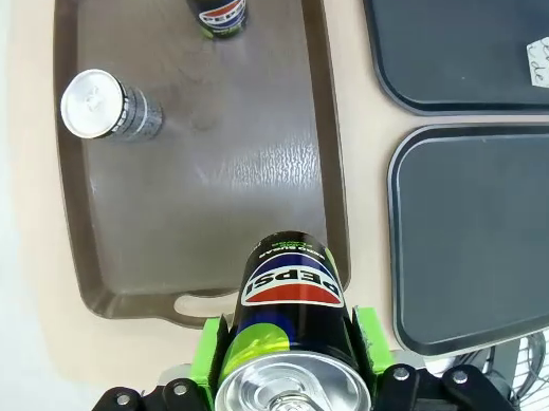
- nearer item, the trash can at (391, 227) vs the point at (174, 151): no trash can in this image
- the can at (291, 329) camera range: 11.0 cm
